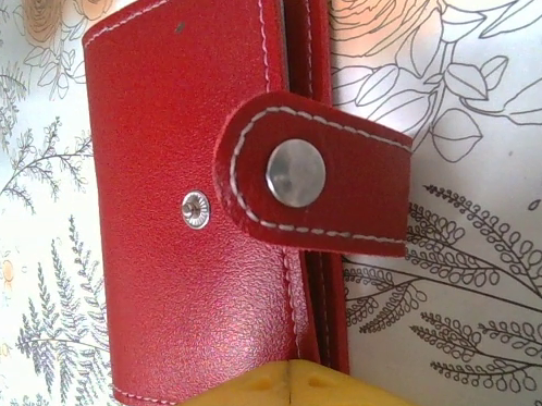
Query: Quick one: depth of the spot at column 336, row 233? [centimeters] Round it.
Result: 7 centimeters
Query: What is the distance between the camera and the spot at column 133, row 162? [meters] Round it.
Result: 0.11 meters
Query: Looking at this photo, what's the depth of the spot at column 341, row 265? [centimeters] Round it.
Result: 9 centimeters
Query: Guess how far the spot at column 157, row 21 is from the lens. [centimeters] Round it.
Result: 10 centimeters
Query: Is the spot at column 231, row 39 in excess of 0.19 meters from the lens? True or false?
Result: false
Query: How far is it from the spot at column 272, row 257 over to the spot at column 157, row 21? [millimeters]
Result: 62 millimeters
